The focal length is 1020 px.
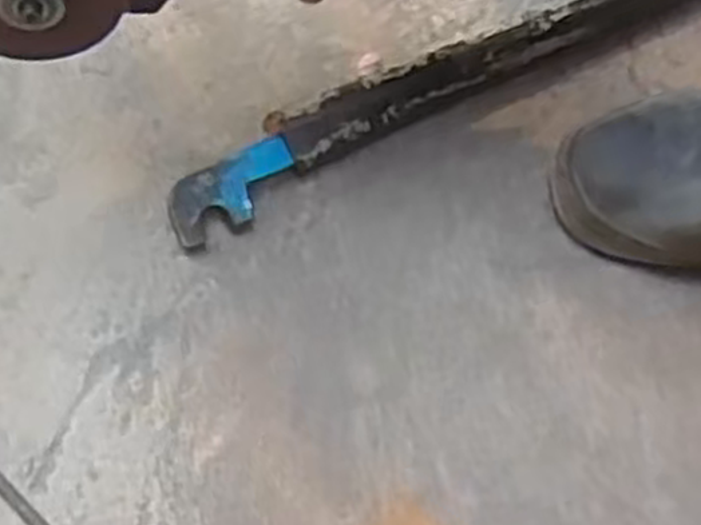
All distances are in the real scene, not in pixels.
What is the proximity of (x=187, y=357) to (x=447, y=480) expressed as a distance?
0.14m

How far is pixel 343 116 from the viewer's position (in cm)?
55.4

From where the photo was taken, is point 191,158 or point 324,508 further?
point 191,158

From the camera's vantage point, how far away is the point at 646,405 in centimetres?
52.1

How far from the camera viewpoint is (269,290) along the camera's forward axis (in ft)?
1.74

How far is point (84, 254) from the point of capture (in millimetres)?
529

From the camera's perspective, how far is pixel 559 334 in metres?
0.54

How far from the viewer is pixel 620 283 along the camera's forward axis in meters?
0.55

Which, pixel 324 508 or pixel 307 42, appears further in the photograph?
pixel 307 42

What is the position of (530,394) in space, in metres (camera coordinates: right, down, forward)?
(0.090, 0.066, 0.518)

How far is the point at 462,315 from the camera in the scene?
0.54 metres

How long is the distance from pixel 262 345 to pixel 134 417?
0.07m

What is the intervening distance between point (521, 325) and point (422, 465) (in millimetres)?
93

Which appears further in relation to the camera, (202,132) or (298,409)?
(202,132)

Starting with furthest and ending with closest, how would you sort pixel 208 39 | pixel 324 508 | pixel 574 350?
pixel 208 39 > pixel 574 350 > pixel 324 508

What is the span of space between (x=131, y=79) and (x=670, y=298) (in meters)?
0.33

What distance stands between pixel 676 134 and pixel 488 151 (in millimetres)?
101

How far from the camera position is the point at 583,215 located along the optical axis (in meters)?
0.55

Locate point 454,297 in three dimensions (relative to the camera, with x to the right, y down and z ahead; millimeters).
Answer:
(54, 18, 540)

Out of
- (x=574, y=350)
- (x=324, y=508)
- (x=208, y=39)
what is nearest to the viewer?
(x=324, y=508)

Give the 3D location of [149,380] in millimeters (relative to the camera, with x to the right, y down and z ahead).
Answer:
(-99, 58, 498)

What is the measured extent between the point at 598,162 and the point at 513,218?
0.06 m

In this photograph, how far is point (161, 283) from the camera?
527 millimetres
